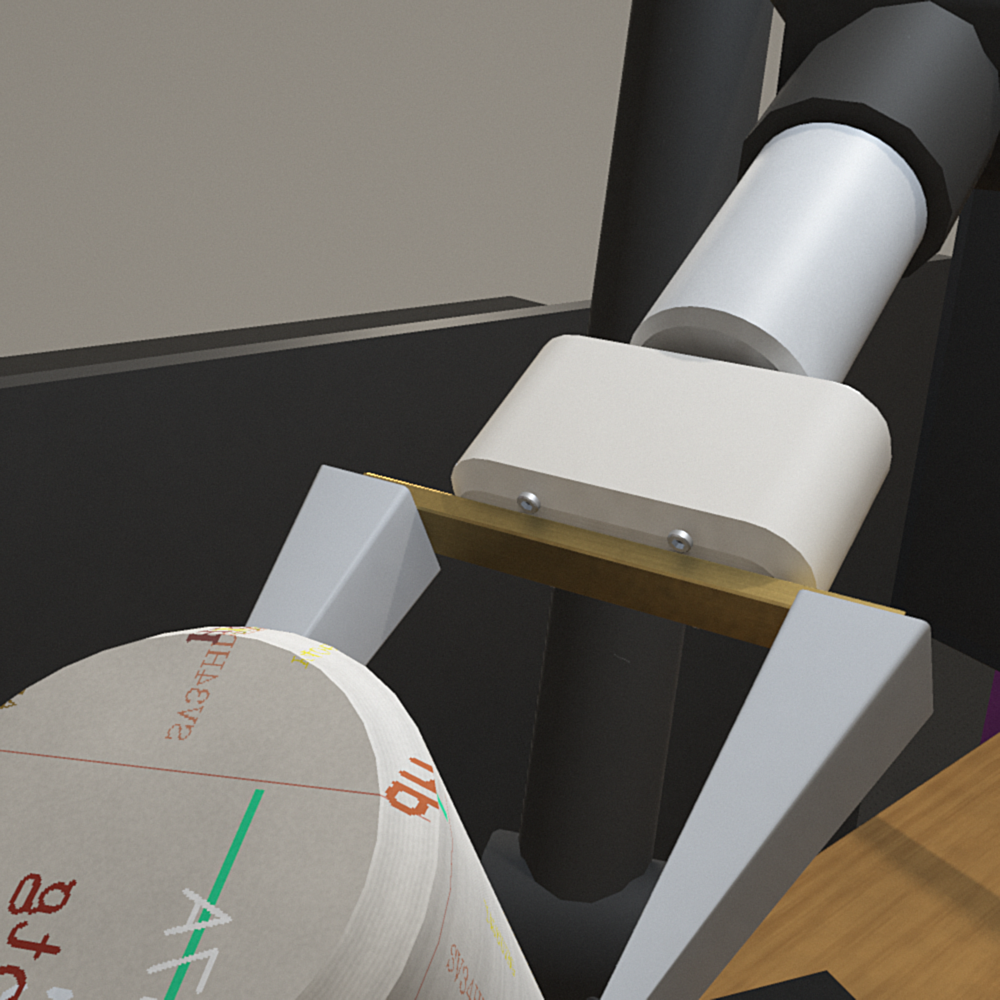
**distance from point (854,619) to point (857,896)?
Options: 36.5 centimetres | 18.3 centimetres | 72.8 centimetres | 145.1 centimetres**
72.8 centimetres

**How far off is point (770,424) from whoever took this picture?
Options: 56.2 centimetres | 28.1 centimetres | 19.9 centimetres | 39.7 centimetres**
28.1 centimetres

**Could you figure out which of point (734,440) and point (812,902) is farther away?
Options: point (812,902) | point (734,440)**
point (812,902)

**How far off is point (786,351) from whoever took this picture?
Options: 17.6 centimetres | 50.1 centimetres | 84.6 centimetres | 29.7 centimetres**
29.7 centimetres

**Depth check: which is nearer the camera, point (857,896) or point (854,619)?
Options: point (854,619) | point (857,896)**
point (854,619)

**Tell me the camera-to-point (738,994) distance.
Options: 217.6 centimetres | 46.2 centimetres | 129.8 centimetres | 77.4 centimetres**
77.4 centimetres

